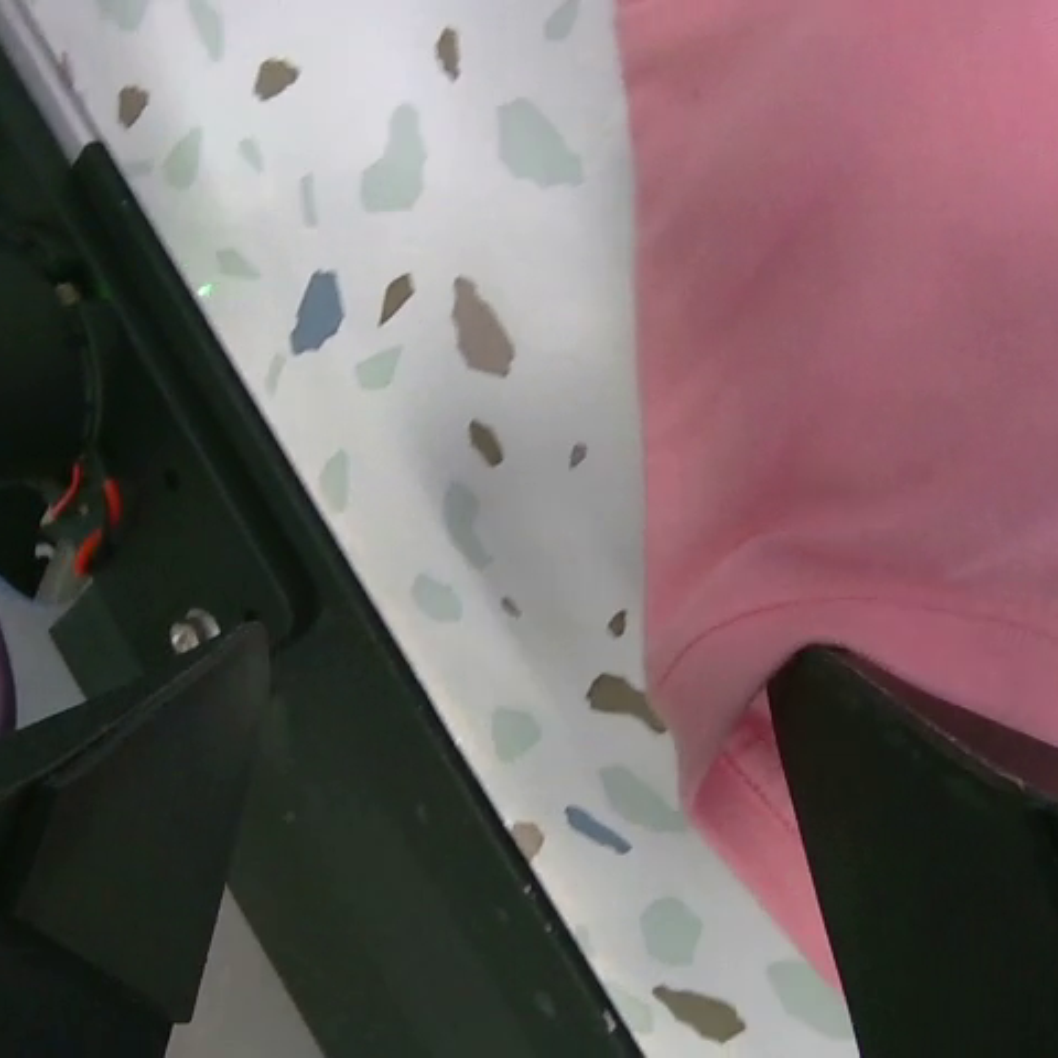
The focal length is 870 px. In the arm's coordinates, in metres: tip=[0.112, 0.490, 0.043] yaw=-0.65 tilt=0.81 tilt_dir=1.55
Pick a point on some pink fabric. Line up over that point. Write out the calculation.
Pink fabric: pixel (926, 214)
Going straight down, the gripper lands at: (596, 600)
Gap right in the picture ≈ 0.054 m
Gap up in the picture ≈ 0.070 m
Picture right, in the arm's axes = (cos(yaw), sin(yaw)) = (cos(-0.65), sin(-0.65)) = (0.796, -0.605)
Picture up, in the arm's axes = (-sin(yaw), cos(yaw)) = (0.605, 0.796)
Move = gap right · picture right + gap up · picture up = 0.054 · (0.796, -0.605) + 0.070 · (0.605, 0.796) = (0.085, 0.023) m
New position = tip + move = (0.112, 0.490) + (0.085, 0.023) = (0.197, 0.513) m
Length of the move = √(0.085² + 0.023²) = 0.088 m
Lined up to begin with (within 0.02 m)? 0.088 ≥ 0.02, so no
